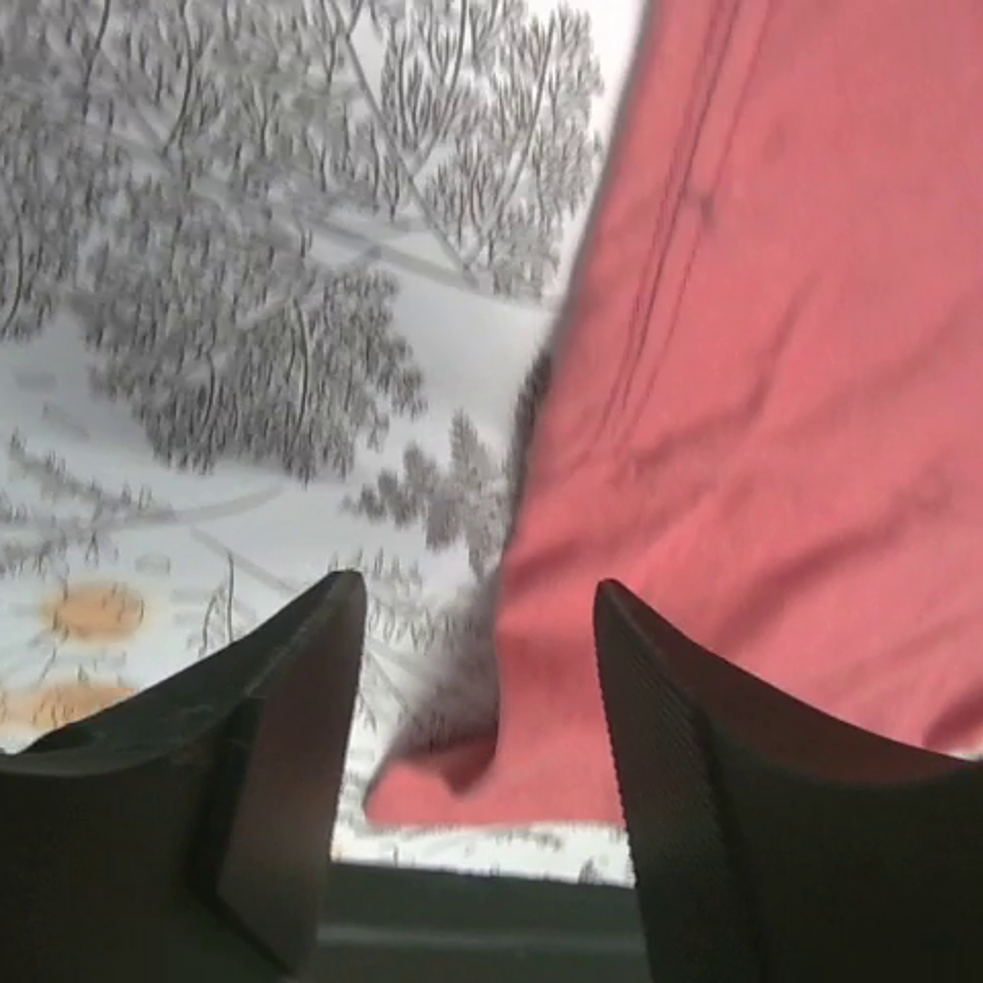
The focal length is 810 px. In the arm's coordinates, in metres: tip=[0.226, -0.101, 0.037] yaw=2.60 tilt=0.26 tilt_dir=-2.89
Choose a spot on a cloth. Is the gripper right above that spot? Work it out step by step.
Cloth: at (844, 424)
Where the gripper would land: (446, 491)
Error right in the picture ≈ 0.089 m
Error up in the picture ≈ 0.008 m
Picture right, in the arm's axes = (cos(yaw), sin(yaw)) = (cos(2.60), sin(2.60)) = (-0.857, 0.516)
Picture up, in the arm's axes = (-sin(yaw), cos(yaw)) = (-0.516, -0.857)
Move = error right · picture right + error up · picture up = 0.089 · (-0.857, 0.516) + 0.008 · (-0.516, -0.857) = (-0.080, 0.039) m
Goal = tip + move = (0.226, -0.101) + (-0.080, 0.039) = (0.146, -0.062) m
Length of the move = √((-0.080)² + 0.039²) = 0.089 m
Lined up (within 0.02 m)? 0.089 ≥ 0.02, so no
